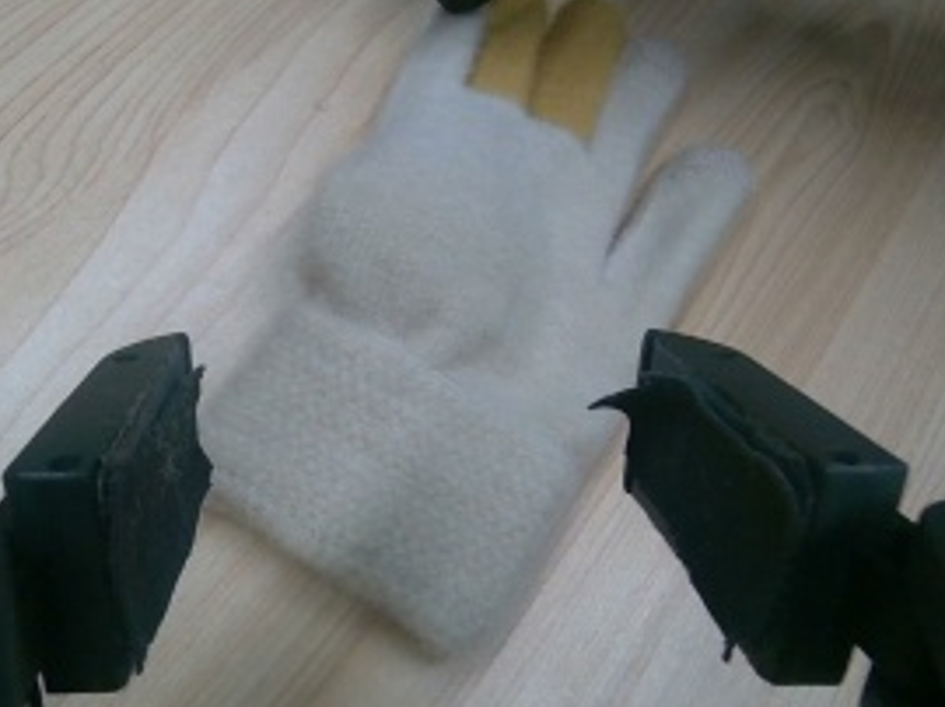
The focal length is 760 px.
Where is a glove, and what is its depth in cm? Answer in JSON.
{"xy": [407, 439], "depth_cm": 16.4}
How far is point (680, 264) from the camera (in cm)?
20.3
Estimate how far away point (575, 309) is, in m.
0.19
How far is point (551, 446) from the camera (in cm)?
17.4
